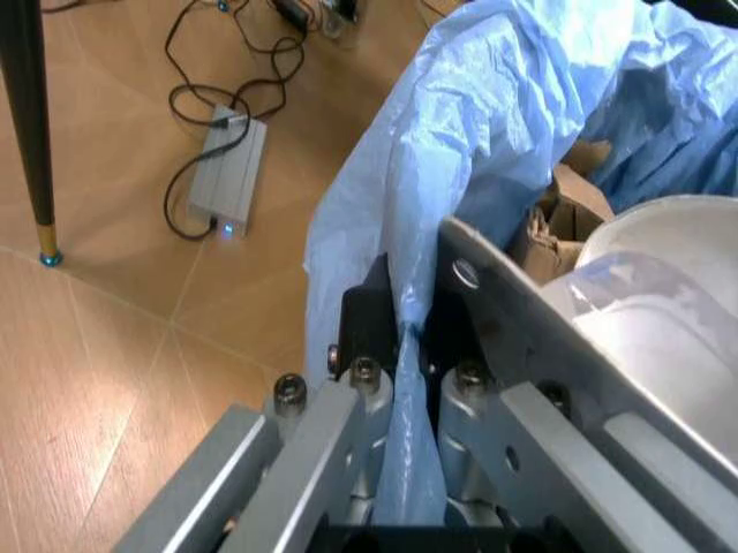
Which object has the greater depth, the surface at 23,122 or the surface at 59,80?
=> The surface at 59,80, it's more distant.
Which object has the greater depth, the surface at 334,68 or the surface at 149,209?
=> The surface at 334,68, it's more distant.
Which object has the greater depth, the surface at 96,250 or the surface at 130,108?
=> The surface at 130,108, it's more distant.
Say the depth of the surface at 268,115.
=> Roughly 1.059 meters from the viewpoint.
